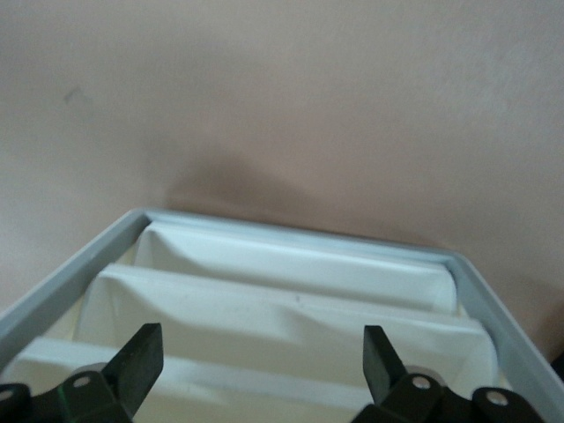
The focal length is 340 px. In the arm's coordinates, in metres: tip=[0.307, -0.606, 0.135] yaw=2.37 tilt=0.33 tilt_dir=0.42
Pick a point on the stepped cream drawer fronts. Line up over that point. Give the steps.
Stepped cream drawer fronts: at (291, 308)
Spot straight below the gripper: (291, 230)
Error right in the image ≈ 0.008 m
Error up in the image ≈ -0.019 m
Image right, in the arm's axes = (cos(yaw), sin(yaw)) = (cos(2.37), sin(2.37)) = (-0.717, 0.697)
Image up, in the arm's axes = (-sin(yaw), cos(yaw)) = (-0.697, -0.717)
Move = error right · image right + error up · image up = 0.008 · (-0.717, 0.697) + (-0.019) · (-0.697, -0.717) = (0.008, 0.019) m
Goal = tip + move = (0.307, -0.606) + (0.008, 0.019) = (0.315, -0.587) m
Distance to move = √(0.008² + 0.019²) = 0.021 m
Already lined up (within 0.02 m)? 0.021 ≥ 0.02, so no
